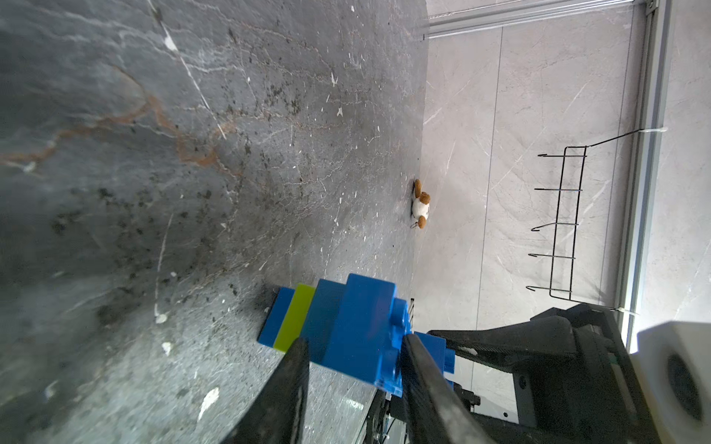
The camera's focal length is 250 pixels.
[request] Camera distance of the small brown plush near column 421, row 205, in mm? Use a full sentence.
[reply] Measured from the camera, the small brown plush near column 421, row 205 is 576 millimetres away.
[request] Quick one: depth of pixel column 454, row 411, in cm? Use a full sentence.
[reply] The camera sees pixel column 454, row 411 at a depth of 6.4 centimetres.
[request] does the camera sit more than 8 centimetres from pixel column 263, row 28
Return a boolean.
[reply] true
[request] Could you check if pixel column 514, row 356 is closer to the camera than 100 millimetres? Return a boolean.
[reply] false
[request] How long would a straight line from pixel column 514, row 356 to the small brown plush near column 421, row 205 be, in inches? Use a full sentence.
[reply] The distance of pixel column 514, row 356 from the small brown plush near column 421, row 205 is about 17.3 inches.
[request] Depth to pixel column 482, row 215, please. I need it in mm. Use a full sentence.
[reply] In camera coordinates, pixel column 482, row 215 has a depth of 677 millimetres.
